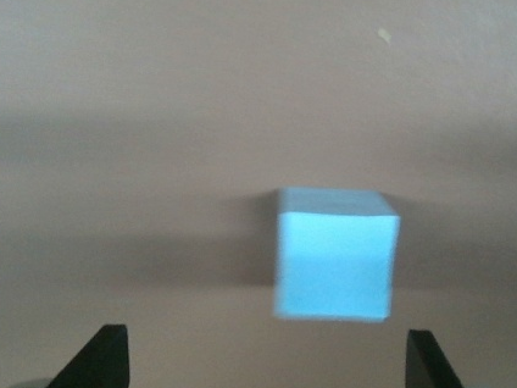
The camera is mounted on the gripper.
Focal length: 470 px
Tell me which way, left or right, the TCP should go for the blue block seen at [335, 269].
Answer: right
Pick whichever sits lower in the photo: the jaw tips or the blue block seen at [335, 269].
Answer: the jaw tips
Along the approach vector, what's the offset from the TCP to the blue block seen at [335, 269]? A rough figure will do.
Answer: ~9 cm
